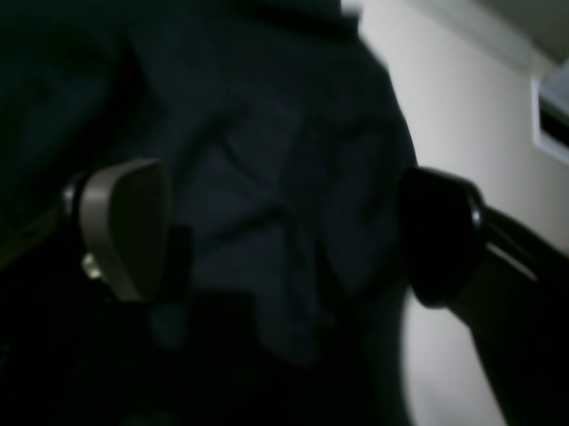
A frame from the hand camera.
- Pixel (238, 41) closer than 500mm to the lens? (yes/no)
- yes
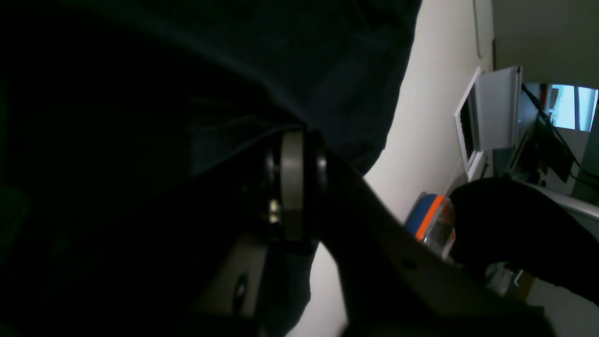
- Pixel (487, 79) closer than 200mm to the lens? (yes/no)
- no
